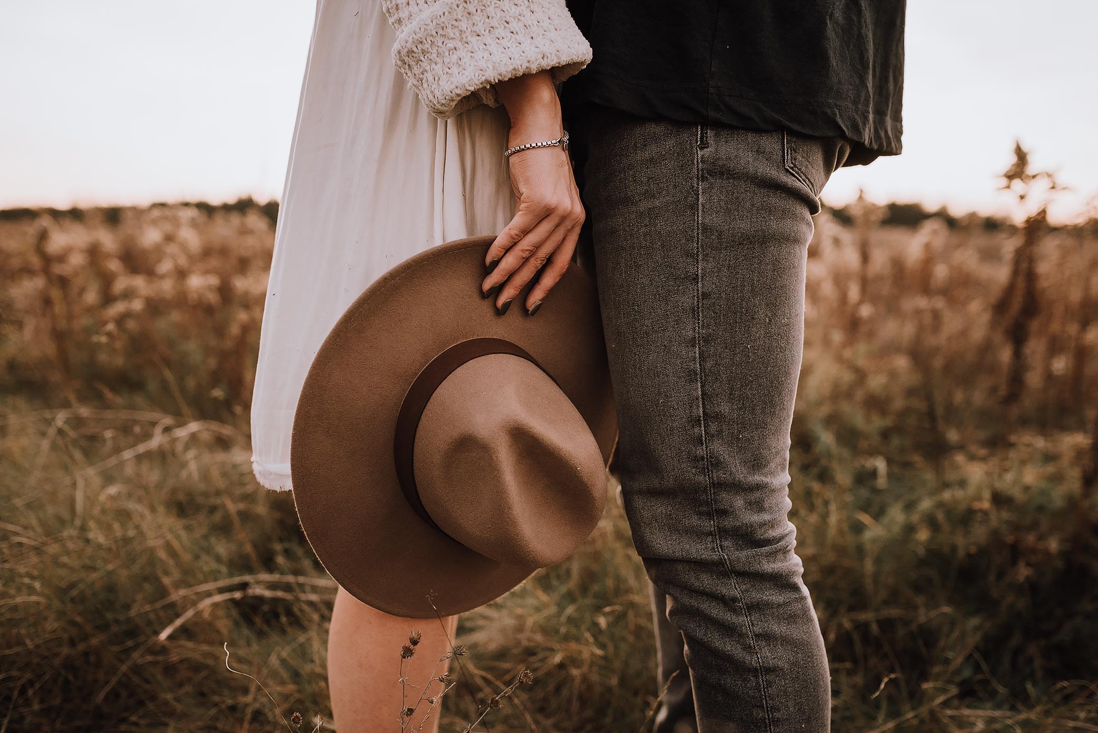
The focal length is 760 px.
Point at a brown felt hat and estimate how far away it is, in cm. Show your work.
Position in the image: (451, 434)
Opposite edges: (372, 606), (570, 266)
Apparent size = √((570 − 372)² + (606 − 266)²) = 393 px
True size ≈ 35.3 cm
Distance = focal length × true size ÷ apparent size = 760 × 35.3 ÷ 393 = 68.3 cm
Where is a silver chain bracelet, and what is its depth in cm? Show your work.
Position in the image: (541, 144)
Opposite edges: (503, 152), (567, 139)
Apparent size = √((567 − 503)² + (152 − 139)²) = 65 px
True size ≈ 5.7 cm
Distance = focal length × true size ÷ apparent size = 760 × 5.7 ÷ 65 = 66.6 cm
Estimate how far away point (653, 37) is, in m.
0.64
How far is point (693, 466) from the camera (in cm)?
64.3
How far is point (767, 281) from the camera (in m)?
0.63
